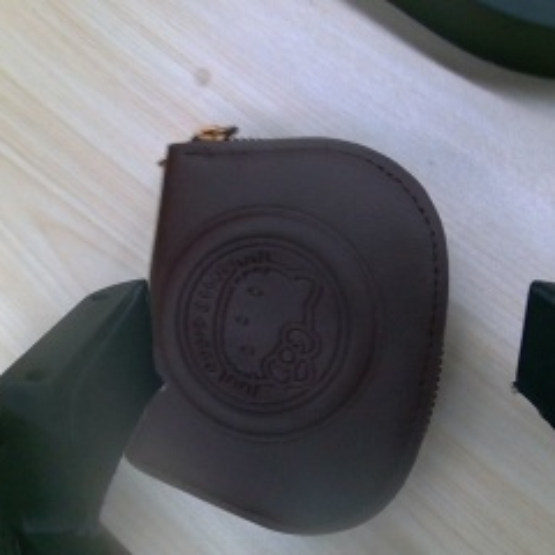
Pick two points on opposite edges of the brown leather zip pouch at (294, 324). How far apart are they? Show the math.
Actual span ≈ 10.7 cm
Edges: (268, 526), (318, 139)
Apparent span = √((318 − 268)² + (526 − 139)²) = 390 px
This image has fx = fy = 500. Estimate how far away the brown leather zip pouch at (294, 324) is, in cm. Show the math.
Distance = focal length × actual span / apparent span = 500 × 10.7 / 390 = 13.7 cm
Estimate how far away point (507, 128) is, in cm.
14.6
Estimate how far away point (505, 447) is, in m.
0.15
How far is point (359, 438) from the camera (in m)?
0.13
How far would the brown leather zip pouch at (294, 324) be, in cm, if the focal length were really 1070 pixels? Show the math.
Distance = focal length × actual span / apparent span = 1070 × 10.7 / 390 = 29.4 cm
